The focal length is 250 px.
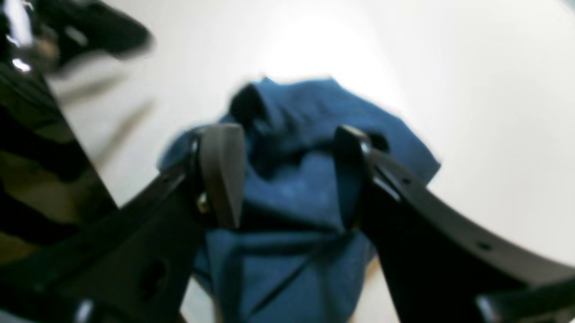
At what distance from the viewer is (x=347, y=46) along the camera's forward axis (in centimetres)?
28.6

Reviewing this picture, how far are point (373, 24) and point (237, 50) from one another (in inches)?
6.61

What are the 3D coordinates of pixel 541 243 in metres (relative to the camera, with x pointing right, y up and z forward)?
(0.205, -0.066, 0.195)

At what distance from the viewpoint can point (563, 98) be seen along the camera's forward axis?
0.247 m

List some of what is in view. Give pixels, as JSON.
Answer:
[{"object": "blue cloth", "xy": [305, 188]}]

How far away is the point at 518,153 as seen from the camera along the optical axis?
226 millimetres

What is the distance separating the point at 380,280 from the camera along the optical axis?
0.194 meters

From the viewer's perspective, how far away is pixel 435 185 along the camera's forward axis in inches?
8.60

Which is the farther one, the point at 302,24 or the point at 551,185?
the point at 302,24

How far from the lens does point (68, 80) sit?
287 millimetres

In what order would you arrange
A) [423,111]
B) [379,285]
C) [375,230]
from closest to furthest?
[375,230] < [379,285] < [423,111]

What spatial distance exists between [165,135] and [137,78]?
0.287 ft

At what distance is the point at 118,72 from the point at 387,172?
329 mm

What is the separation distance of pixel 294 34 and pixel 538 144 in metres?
0.274

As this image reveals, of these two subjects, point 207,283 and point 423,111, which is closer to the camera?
point 207,283

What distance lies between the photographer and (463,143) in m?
0.233

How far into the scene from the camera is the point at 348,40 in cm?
29.0

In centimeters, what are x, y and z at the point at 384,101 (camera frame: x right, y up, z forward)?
(10.0, 6.3, 25.5)
